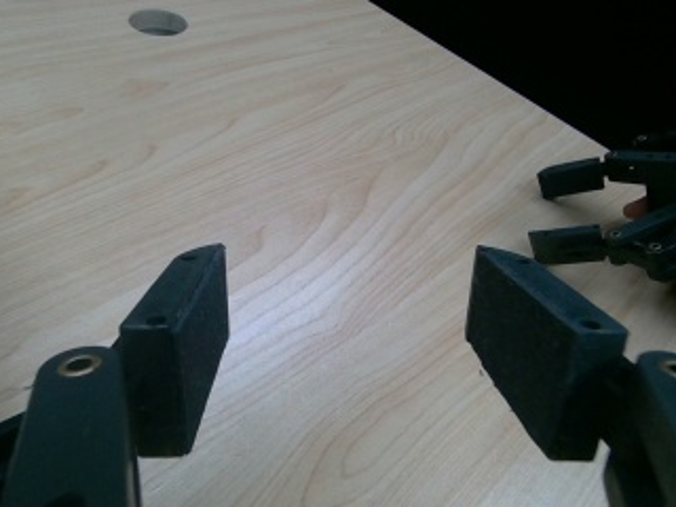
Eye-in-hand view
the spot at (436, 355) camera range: 241 mm.
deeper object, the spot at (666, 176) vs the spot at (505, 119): The spot at (505, 119).
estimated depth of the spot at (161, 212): 257 mm.
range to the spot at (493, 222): 322 mm.
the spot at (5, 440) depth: 60 mm.
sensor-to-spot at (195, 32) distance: 395 mm.
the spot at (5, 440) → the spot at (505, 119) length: 436 mm.
